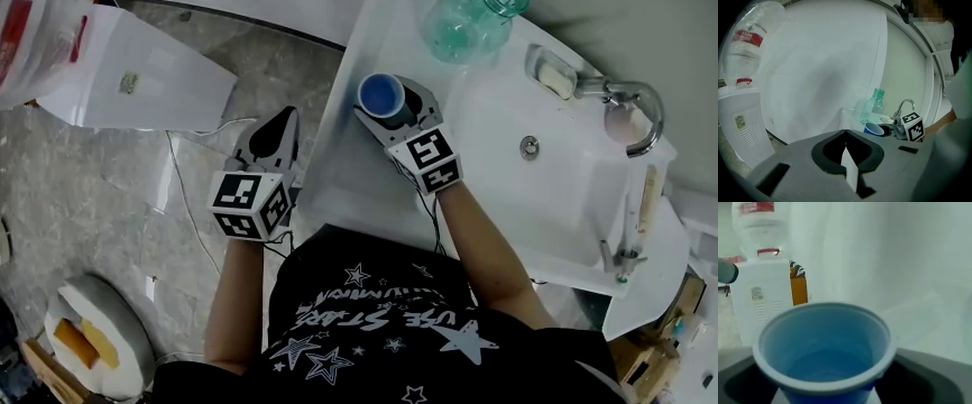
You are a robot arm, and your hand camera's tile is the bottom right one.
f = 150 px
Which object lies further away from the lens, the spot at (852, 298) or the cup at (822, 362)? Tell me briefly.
It's the spot at (852, 298).
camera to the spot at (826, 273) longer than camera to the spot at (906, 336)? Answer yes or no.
Yes.
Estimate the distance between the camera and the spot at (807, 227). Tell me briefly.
126.3 centimetres, roughly.
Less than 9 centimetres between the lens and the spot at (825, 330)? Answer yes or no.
No.
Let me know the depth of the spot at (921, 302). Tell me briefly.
It's 25.6 centimetres away.
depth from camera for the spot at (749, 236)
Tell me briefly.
That's 51.5 centimetres.
